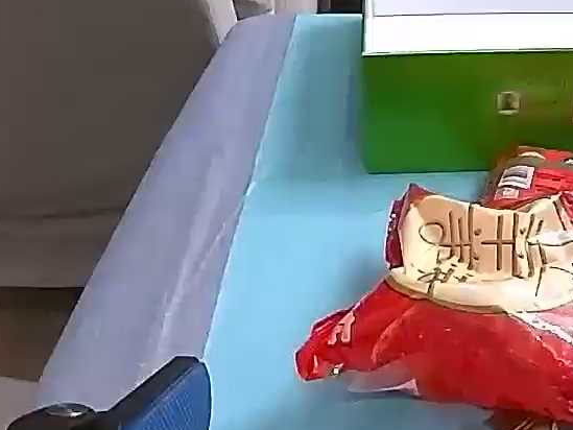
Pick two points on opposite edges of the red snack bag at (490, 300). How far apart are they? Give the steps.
Real span: about 7.0 cm
Edge pixels: (474, 403), (506, 209)
Span in pixels = sqrt((506 - 474)^2 + (403 - 209)^2) = 197 px
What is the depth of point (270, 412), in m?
0.279
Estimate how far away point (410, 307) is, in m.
0.250
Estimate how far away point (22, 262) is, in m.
0.864
